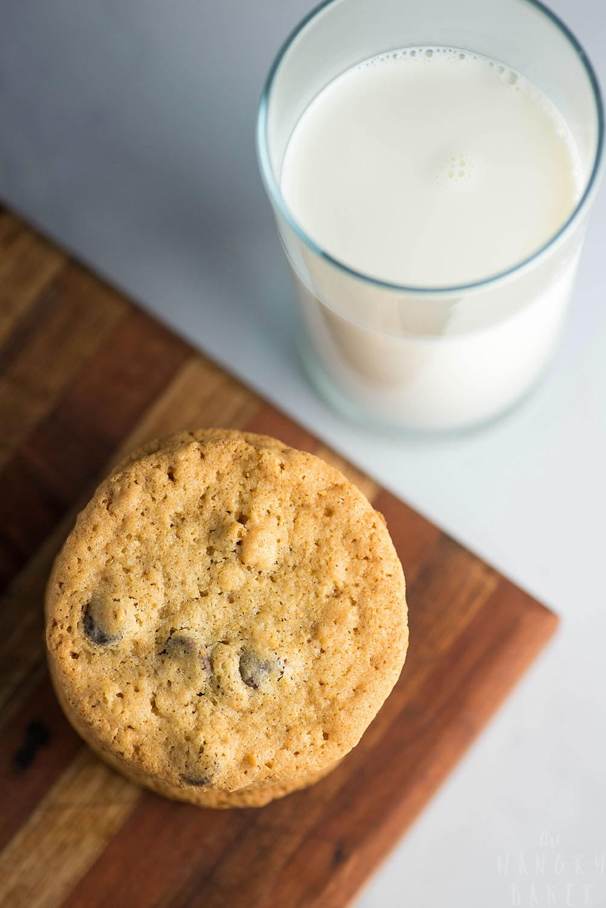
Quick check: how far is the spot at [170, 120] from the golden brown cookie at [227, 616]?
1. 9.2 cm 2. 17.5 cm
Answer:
2
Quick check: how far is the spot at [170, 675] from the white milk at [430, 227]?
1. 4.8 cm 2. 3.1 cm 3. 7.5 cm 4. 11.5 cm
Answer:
4
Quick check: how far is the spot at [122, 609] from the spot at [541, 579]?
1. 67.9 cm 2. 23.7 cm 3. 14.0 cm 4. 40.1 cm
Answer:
3
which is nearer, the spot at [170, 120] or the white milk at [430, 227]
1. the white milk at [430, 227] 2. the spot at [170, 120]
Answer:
1
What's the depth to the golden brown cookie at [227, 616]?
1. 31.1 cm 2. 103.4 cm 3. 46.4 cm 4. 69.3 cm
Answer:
1
